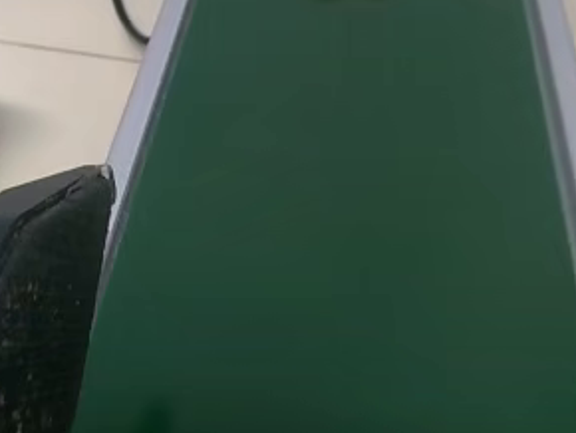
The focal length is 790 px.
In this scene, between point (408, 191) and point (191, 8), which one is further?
point (191, 8)

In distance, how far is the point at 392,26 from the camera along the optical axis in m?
0.186

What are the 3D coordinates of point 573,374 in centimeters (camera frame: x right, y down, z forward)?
(4.5, 2.5, 12.4)

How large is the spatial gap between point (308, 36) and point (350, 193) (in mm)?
52

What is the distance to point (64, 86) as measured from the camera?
0.969 feet

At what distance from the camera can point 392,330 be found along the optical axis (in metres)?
0.131

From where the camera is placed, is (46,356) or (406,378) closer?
(46,356)

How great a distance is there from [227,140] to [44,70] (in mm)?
167

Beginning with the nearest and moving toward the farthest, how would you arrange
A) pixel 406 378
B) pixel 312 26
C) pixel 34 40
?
pixel 406 378, pixel 312 26, pixel 34 40

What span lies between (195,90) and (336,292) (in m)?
0.064

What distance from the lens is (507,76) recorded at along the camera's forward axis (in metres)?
0.171

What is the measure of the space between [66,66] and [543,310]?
22.6 cm

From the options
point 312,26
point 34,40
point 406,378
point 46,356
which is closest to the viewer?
point 46,356

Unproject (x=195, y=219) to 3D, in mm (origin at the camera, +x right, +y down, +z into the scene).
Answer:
(-17, 0, 149)

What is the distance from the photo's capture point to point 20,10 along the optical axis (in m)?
0.330

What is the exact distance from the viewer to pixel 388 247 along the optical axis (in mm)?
143

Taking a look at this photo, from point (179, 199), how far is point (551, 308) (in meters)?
0.070

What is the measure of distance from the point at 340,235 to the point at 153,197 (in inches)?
1.46

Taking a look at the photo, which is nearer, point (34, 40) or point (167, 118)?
point (167, 118)

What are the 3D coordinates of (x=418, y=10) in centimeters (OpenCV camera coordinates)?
(3.2, -5.1, 18.9)

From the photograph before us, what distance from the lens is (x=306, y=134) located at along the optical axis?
163 mm

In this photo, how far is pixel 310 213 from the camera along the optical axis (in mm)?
148

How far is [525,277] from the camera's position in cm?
13.6
